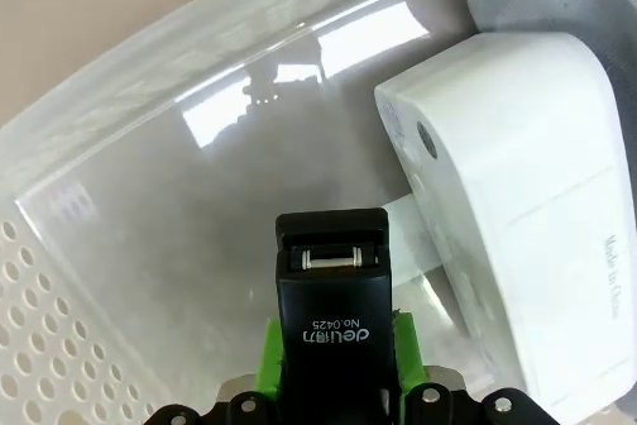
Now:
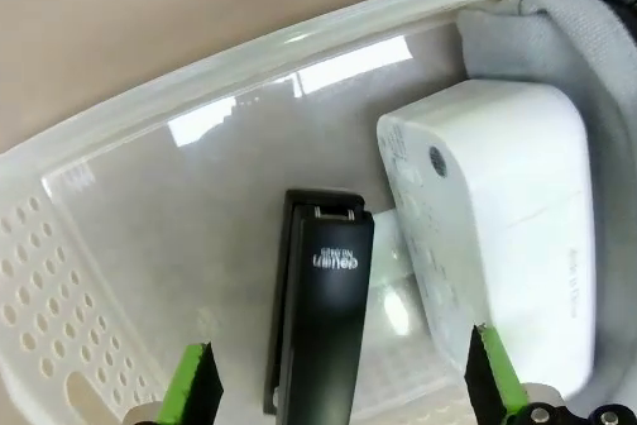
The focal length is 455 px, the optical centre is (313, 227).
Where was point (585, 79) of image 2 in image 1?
[618, 12]
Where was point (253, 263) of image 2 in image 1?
[256, 271]
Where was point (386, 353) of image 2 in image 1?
hidden
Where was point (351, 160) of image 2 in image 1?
[354, 142]
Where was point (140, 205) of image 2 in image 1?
[123, 220]
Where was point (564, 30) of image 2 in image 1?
out of view
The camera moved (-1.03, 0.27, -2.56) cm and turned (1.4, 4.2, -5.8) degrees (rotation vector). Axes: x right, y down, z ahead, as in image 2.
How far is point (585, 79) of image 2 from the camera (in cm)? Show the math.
Match in image 1: (618, 12)
Lens distortion: too large to triangulate
Estimated depth ~ 11.9 cm
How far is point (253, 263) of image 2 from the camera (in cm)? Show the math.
Match in image 1: (256, 271)
Lens distortion: small
Corrected for the turn = (256, 271) rotated by (-1.4, -4.2, 5.8) degrees = (217, 275)
Disparity in x = 217 - 253 = -36 px
Pixels from centre = 217 - 313 = -96 px
Depth = (focal length * move right - pixels from centre * move ahead) / disparity = (455 * (-1.03) - (-96) * (-2.56)) / (-36) = (-468.65 - 245.76) / (-36) = -714.41 / (-36) = 19.8 cm
